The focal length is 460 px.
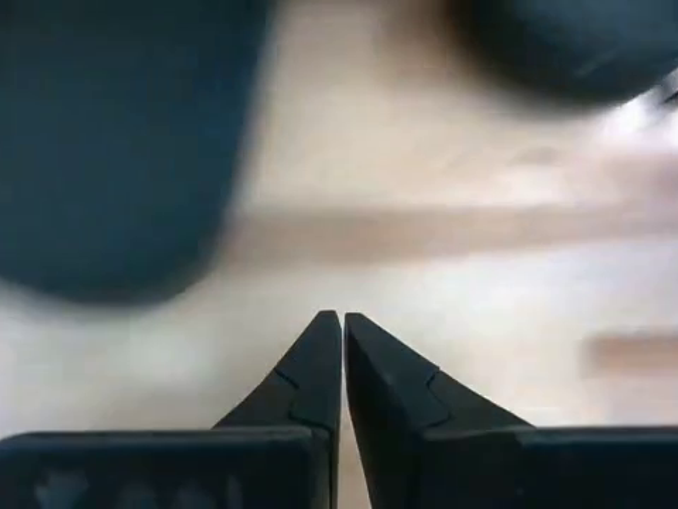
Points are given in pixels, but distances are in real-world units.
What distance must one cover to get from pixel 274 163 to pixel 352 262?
4.1 cm

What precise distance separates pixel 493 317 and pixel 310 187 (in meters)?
0.072

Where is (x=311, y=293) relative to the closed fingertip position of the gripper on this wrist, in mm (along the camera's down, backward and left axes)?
(-7, -32, 12)

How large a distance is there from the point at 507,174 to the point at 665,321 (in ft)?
0.237

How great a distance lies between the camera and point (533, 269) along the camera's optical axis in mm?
159

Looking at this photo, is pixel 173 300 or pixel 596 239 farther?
pixel 596 239

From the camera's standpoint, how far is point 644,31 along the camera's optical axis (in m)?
0.159

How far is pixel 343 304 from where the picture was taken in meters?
0.143

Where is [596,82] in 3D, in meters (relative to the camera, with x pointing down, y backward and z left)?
(-0.058, -0.162, -0.087)

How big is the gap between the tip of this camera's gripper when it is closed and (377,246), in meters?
0.046

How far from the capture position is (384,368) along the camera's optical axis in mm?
77

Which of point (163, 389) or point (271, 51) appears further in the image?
point (271, 51)

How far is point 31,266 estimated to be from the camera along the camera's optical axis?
12.1 cm

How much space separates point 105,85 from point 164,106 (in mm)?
19

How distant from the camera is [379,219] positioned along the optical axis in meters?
0.152

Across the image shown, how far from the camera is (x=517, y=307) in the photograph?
0.505ft

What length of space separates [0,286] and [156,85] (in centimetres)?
7.4

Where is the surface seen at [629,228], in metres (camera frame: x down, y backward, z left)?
(-0.009, -0.170, -0.103)

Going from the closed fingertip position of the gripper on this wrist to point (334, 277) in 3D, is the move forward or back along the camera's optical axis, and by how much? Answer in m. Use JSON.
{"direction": "forward", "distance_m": 0.035}

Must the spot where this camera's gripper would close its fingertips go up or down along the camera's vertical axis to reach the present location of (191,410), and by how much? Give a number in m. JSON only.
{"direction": "down", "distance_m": 0.025}

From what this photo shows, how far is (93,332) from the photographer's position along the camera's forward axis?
0.413 feet

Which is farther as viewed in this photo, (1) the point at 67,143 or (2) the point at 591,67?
(2) the point at 591,67

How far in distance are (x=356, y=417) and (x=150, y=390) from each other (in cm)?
6.4

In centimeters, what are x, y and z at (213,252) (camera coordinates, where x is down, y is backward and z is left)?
(-0.1, -13.9, 3.8)

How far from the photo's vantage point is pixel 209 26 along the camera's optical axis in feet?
0.482
